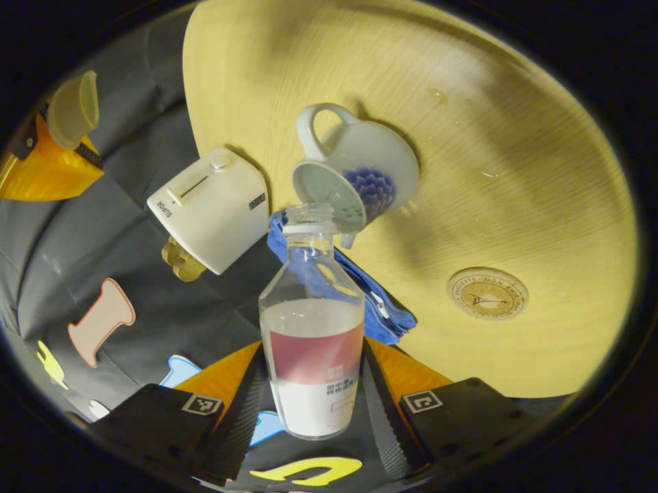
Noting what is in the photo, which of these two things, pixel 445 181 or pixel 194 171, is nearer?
pixel 445 181

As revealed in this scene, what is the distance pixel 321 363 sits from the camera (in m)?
0.098

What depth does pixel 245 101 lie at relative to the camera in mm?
227

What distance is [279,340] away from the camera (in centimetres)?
10.1

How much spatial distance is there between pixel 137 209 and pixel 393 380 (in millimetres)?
624

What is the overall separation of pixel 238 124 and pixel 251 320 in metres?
0.432

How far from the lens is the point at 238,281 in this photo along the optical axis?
1.438ft

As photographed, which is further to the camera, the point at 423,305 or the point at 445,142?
the point at 423,305

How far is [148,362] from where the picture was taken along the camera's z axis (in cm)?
30.2

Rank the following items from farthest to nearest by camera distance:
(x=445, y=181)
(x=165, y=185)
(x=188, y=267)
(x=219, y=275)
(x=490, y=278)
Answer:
(x=219, y=275) > (x=188, y=267) > (x=165, y=185) > (x=490, y=278) > (x=445, y=181)

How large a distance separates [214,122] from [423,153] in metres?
0.366

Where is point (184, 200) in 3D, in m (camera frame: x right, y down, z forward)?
(-0.191, -0.072, 0.242)

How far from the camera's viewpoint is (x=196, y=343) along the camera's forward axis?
36.4 centimetres

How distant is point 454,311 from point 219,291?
455 millimetres

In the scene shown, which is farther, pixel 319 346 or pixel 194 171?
pixel 194 171

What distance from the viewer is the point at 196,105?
0.948 ft

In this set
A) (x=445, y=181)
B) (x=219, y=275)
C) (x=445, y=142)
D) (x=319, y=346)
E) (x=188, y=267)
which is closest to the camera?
(x=319, y=346)

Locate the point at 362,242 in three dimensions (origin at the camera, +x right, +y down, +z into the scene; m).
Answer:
(0.052, -0.007, 0.334)

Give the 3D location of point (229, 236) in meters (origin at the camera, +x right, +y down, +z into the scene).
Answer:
(-0.162, -0.019, 0.330)

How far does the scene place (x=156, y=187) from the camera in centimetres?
41.8

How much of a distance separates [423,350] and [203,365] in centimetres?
56.2

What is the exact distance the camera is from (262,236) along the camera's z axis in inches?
17.68
